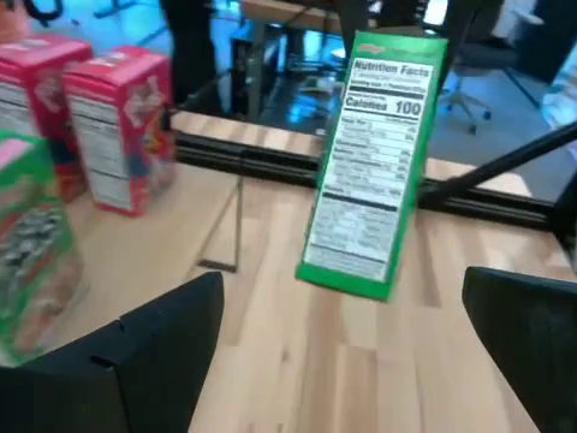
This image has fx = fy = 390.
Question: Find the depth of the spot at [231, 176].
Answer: Maybe 16.4 inches.

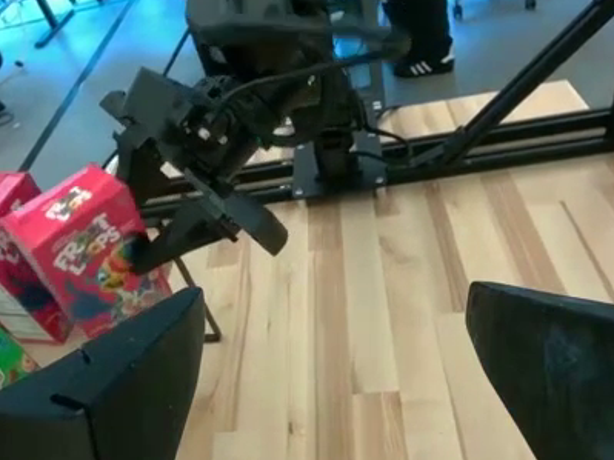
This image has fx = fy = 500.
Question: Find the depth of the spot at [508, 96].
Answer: Maybe 24.3 inches.

